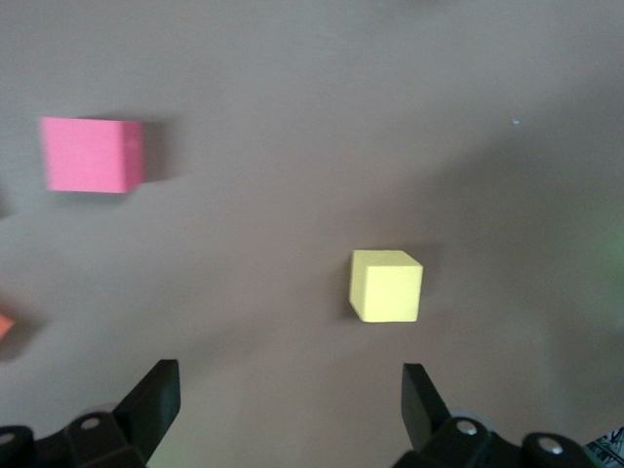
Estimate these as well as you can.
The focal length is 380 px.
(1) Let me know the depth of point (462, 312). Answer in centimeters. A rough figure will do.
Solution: Approx. 48 centimeters.
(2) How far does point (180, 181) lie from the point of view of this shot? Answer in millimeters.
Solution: Approx. 388 millimeters.
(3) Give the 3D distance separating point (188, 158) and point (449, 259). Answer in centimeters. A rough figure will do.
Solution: Approx. 32 centimeters.
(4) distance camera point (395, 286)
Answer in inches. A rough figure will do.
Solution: Approx. 15 inches.
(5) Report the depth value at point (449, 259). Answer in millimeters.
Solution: Approx. 458 millimeters.
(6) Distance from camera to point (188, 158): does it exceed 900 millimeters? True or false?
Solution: False.
